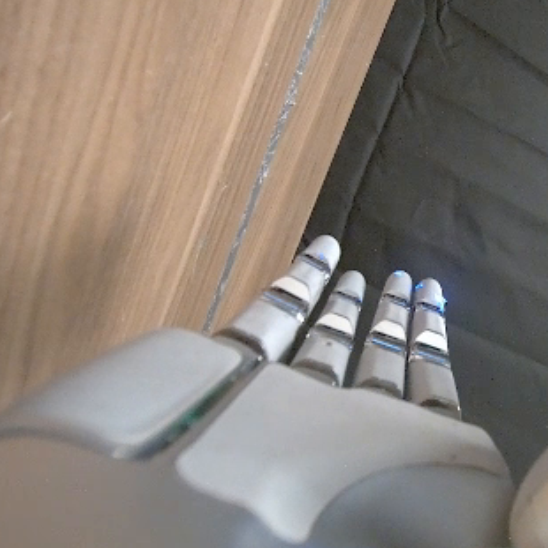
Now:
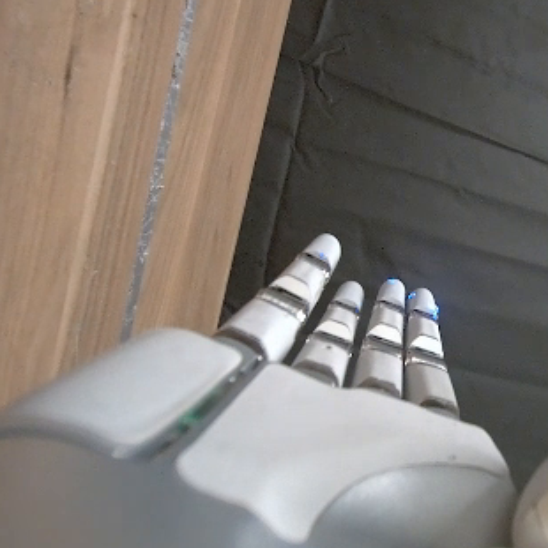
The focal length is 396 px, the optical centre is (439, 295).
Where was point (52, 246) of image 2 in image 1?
[200, 151]
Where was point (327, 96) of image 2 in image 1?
[447, 35]
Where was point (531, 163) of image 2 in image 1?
out of view
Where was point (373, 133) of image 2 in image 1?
[488, 87]
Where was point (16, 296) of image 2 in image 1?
[162, 202]
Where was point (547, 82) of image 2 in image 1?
out of view
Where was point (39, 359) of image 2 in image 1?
[164, 275]
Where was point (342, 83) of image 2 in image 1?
[464, 24]
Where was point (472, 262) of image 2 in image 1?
out of view
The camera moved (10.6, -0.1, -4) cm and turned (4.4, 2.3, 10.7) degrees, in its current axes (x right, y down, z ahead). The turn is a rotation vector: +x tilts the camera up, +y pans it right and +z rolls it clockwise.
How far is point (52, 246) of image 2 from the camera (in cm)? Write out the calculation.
In image 1: (200, 151)
Lens distortion: small, but non-square pixels can throw off triangulation
Estimated depth ~ 27.7 cm
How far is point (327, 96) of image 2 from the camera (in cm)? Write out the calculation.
In image 1: (447, 35)
Lens distortion: small, but non-square pixels can throw off triangulation
Estimated depth ~ 63.4 cm
